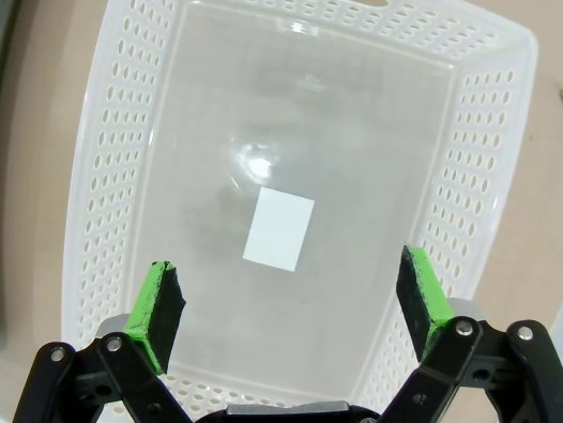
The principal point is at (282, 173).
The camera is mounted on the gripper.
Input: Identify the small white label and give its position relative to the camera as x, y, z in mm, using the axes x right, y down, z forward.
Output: 1, 26, 253
